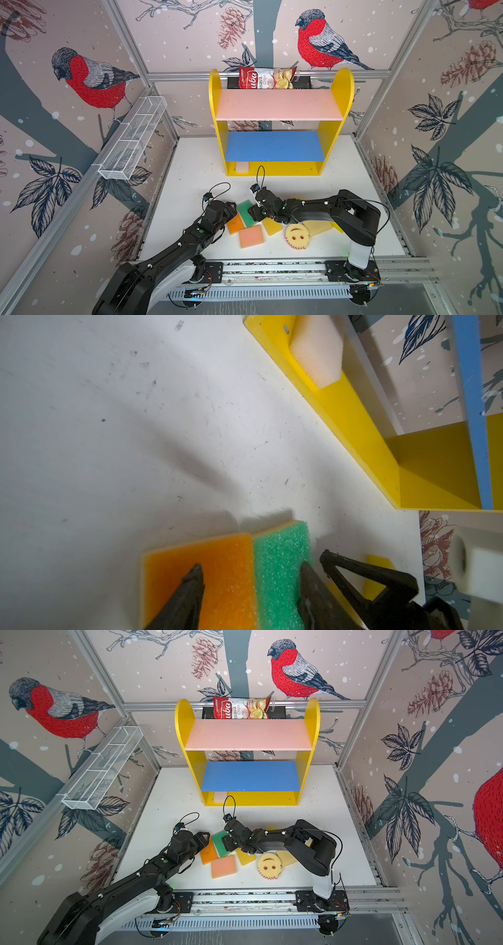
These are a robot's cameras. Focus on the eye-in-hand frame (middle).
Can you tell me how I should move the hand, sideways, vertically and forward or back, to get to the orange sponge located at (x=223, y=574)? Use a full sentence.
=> Using the gripper's own axes, the move from the fingertips to the orange sponge located at (x=223, y=574) is 0.017 m left, 0.019 m down and 0.011 m forward.
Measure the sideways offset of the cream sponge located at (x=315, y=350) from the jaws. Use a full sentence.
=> The left/right gap between the gripper fingers and the cream sponge located at (x=315, y=350) measures 0.080 m right.
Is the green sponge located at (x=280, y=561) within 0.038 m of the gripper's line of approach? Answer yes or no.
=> No
